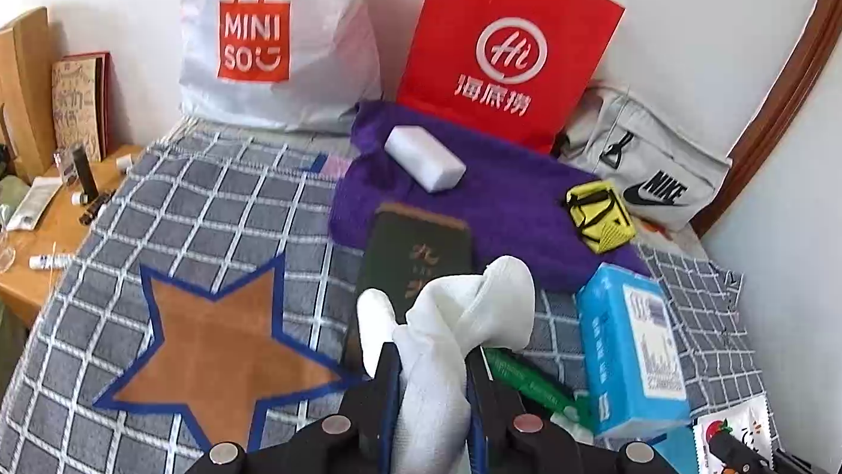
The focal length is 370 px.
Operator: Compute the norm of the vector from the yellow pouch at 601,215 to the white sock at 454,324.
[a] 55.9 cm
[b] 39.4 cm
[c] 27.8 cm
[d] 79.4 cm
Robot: [b] 39.4 cm
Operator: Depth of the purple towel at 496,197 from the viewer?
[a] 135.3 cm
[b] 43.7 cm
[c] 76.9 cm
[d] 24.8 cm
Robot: [b] 43.7 cm
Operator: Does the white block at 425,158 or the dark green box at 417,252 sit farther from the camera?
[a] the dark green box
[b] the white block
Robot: [b] the white block
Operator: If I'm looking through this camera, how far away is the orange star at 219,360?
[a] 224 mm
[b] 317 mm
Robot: [a] 224 mm
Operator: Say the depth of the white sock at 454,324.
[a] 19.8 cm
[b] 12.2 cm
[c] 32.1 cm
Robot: [b] 12.2 cm
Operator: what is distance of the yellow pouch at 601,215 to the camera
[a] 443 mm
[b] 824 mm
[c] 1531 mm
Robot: [a] 443 mm
